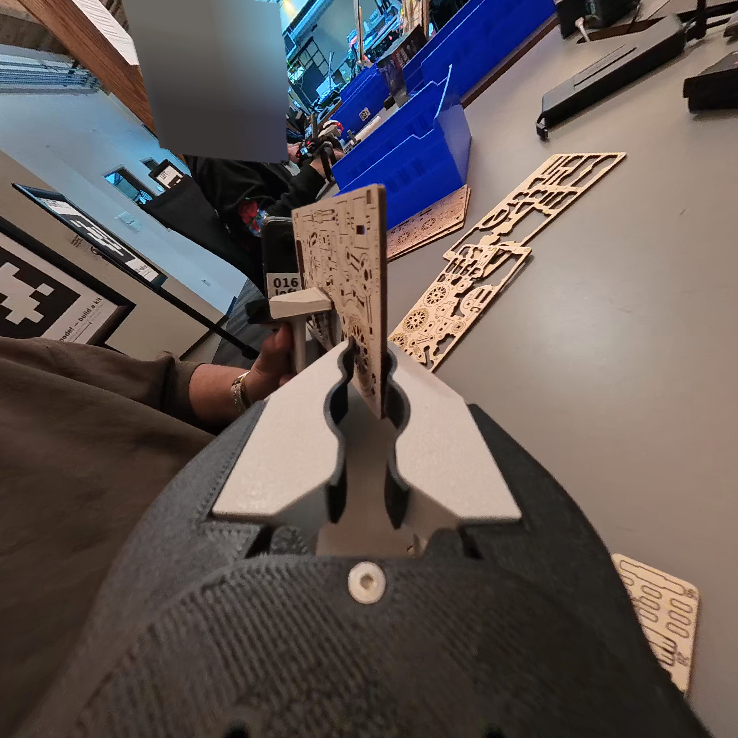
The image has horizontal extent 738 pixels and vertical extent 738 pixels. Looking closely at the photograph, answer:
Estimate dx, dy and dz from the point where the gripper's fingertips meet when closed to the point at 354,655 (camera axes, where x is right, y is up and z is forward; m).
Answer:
(-0.002, -0.054, -0.110)

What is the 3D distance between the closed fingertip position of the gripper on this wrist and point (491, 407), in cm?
12.9

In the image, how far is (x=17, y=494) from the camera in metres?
0.218

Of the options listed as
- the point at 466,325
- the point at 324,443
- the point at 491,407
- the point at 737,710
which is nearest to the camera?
the point at 324,443

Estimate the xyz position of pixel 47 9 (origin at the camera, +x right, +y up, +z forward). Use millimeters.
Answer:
(-1271, 1424, 1225)

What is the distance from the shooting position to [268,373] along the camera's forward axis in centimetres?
27.9

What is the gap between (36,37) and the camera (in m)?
3.625

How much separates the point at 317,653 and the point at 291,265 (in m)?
0.300

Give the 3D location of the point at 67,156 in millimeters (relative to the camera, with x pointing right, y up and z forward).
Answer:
(-3336, 2351, 3421)

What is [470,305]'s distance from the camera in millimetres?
301

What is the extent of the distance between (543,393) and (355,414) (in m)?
0.179

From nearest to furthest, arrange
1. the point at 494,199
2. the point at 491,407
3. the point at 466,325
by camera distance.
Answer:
the point at 491,407
the point at 466,325
the point at 494,199

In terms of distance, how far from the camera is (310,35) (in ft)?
15.288

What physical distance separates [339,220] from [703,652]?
0.746ft

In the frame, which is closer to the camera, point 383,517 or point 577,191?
point 383,517

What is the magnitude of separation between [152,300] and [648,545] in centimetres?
439.0

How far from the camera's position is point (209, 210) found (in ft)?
3.841

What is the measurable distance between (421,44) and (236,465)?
1148 millimetres

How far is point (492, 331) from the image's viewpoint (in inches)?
10.70

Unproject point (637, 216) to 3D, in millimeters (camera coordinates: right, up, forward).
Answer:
(213, 121, 246)

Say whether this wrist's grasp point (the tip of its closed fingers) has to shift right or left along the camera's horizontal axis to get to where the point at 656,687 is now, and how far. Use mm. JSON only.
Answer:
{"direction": "right", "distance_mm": 40}

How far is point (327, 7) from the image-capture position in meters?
4.477

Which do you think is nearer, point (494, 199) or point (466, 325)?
point (466, 325)

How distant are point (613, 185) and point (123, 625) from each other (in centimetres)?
40.4

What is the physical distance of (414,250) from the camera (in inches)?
17.52

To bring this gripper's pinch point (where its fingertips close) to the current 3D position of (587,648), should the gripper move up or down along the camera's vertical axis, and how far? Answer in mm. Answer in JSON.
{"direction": "down", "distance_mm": 53}

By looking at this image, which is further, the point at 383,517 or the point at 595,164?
the point at 595,164
